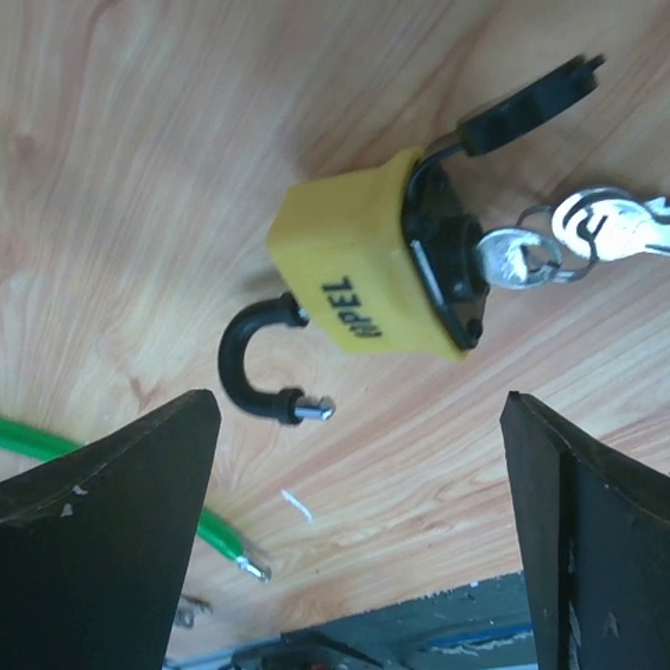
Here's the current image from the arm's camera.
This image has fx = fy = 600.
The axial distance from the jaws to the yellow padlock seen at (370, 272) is 0.006 meters.
